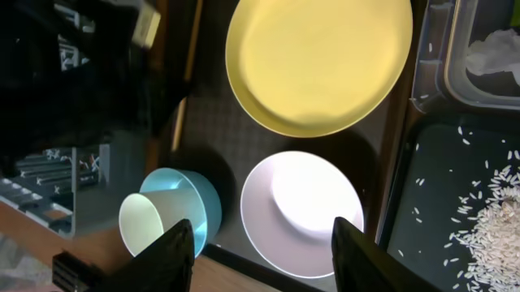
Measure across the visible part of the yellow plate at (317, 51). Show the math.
True span ≈ 17.8 cm
Opposite edges: (227, 68), (402, 68)
Apparent span = 402 - 227 = 175 px
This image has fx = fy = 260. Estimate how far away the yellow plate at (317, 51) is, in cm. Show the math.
Distance from the camera = focal length * true span / apparent span = 260 * 17.8 / 175 = 26.4 cm
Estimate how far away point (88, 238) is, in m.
0.51
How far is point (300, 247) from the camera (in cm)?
27.7
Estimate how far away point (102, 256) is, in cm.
48.9
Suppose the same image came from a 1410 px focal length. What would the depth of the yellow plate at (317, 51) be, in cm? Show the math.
Distance from the camera = focal length * true span / apparent span = 1410 * 17.8 / 175 = 143.4 cm
